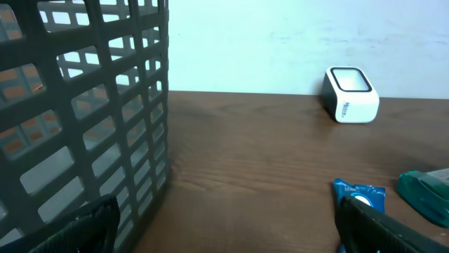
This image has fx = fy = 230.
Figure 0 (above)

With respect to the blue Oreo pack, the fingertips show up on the left side of the frame.
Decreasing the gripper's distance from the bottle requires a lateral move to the right.
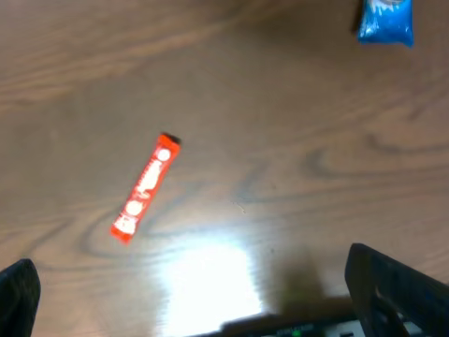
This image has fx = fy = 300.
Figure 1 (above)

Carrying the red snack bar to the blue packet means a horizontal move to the right in the frame.
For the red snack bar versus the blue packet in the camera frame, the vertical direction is down.
